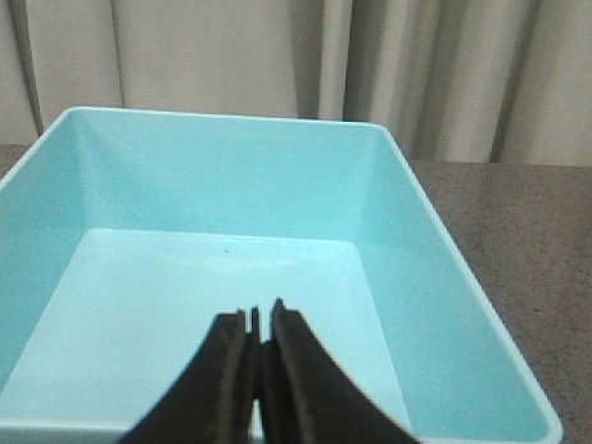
The distance between the lens and the spot at x=72, y=294 is 16.5 inches.
The distance between the lens and the spot at x=333, y=236 is 20.3 inches.
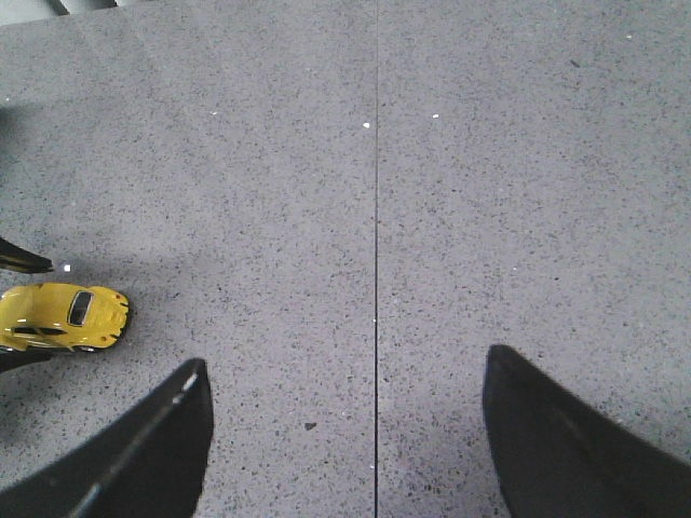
The distance between the lens and the spot at x=603, y=283 is 13.7 inches.
The distance between the lens and the spot at x=134, y=262 is 17.0 inches.
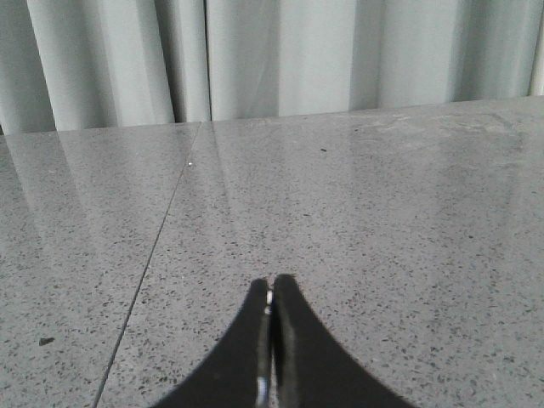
The distance between the lens and the spot at x=310, y=40 is 25.5 inches.
The distance between the lens and the spot at x=489, y=393 is 7.4 inches.
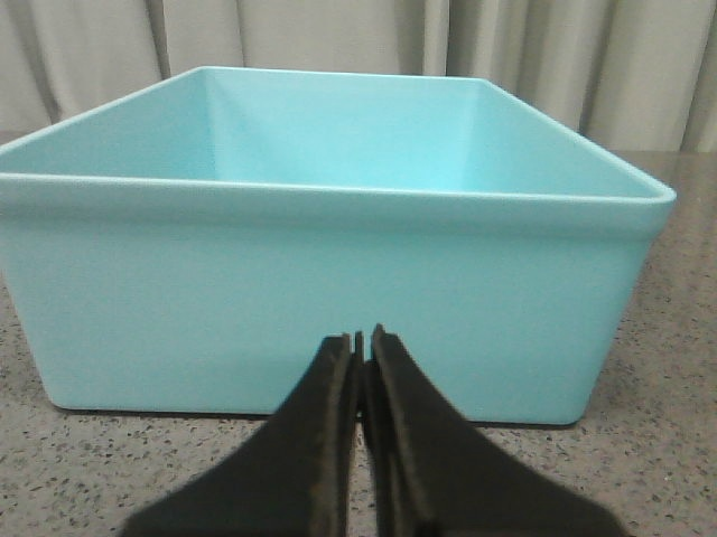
The distance between the lens and the spot at x=634, y=86 is 26.6 inches.
The distance between the lens and the spot at x=519, y=156 is 13.4 inches.
